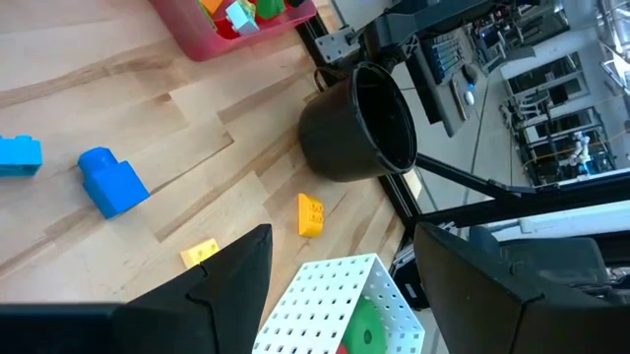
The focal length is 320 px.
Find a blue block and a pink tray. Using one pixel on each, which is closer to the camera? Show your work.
Blue block: pixel (116, 191), depth ≈ 26.7 cm
Pink tray: pixel (202, 43), depth ≈ 37.4 cm
Comparison: 26.7 < 37.4
Closer to the camera: blue block
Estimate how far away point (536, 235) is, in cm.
230.9
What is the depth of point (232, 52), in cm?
45.7
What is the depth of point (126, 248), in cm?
29.0
